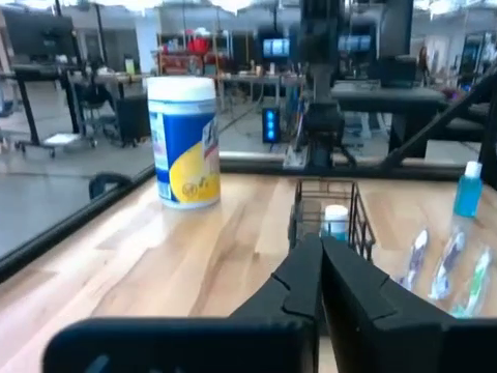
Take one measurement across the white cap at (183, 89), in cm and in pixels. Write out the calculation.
True span: about 11.1 cm
Edge pixels: (147, 89), (214, 89)
Apparent span = 214 - 147 = 67 px
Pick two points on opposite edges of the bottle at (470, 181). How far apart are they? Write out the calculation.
True span: about 10.8 cm
Edge pixels: (464, 217), (474, 162)
Apparent span = sqrt((474 - 464)^2 + (217 - 162)^2) = 56 px
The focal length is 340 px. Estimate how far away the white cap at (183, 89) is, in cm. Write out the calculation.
Depth = focal length * true span / apparent span = 340 * 11.1 / 67 = 56.3 cm
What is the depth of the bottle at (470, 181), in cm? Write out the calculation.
Depth = focal length * true span / apparent span = 340 * 10.8 / 56 = 65.6 cm
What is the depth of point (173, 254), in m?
0.508
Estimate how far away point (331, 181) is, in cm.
82.2
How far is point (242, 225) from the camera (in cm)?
59.8
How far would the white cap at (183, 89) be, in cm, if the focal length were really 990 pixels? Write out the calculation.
Depth = focal length * true span / apparent span = 990 * 11.1 / 67 = 164.0 cm
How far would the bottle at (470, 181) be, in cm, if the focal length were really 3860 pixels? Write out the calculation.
Depth = focal length * true span / apparent span = 3860 * 10.8 / 56 = 744.4 cm
